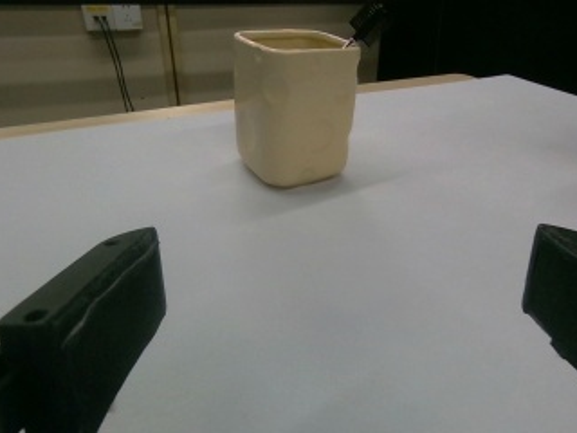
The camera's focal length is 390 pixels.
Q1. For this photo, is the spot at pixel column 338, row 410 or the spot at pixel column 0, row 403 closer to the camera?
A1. The spot at pixel column 0, row 403

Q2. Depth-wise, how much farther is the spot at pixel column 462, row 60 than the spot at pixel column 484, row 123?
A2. 888mm

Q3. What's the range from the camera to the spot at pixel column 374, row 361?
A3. 192mm

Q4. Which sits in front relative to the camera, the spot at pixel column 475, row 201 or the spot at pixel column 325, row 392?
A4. The spot at pixel column 325, row 392

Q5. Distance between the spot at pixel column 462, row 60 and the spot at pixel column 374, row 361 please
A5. 1452mm

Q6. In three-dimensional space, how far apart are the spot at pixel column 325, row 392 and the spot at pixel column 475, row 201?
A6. 221mm

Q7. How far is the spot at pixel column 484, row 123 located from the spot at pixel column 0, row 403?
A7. 527mm

